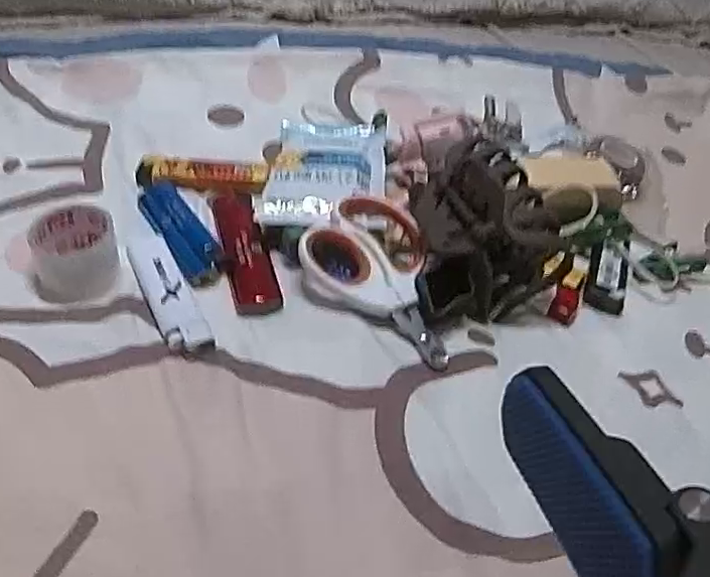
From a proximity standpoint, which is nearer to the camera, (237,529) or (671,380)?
(237,529)

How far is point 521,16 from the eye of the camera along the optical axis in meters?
0.658

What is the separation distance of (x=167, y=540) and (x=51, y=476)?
51 millimetres

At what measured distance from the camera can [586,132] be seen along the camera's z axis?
45.3cm

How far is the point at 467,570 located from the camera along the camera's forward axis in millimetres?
205

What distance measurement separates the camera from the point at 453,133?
36.2cm

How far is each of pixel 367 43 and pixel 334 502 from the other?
1.194 feet

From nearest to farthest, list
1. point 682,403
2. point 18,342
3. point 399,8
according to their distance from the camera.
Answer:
point 18,342 → point 682,403 → point 399,8

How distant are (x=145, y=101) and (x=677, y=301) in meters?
0.365

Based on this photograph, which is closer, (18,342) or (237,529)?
(237,529)

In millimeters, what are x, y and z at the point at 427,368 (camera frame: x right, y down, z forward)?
(33, 35, 274)

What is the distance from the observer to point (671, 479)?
24.0cm

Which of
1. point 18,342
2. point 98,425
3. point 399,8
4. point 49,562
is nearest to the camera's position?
point 49,562

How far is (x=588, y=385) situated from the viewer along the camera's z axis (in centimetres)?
27.5

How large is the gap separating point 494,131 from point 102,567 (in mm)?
333

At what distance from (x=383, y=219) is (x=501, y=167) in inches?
2.56

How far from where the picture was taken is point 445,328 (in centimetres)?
29.4

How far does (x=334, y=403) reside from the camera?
0.834 ft

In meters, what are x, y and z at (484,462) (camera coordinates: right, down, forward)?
(0.053, 0.070, 0.239)

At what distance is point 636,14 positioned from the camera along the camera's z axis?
27.64 inches

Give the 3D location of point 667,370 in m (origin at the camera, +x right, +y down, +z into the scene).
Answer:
(0.162, 0.046, 0.291)

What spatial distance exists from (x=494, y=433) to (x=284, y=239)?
5.45 inches

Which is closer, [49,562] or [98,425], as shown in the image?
[49,562]
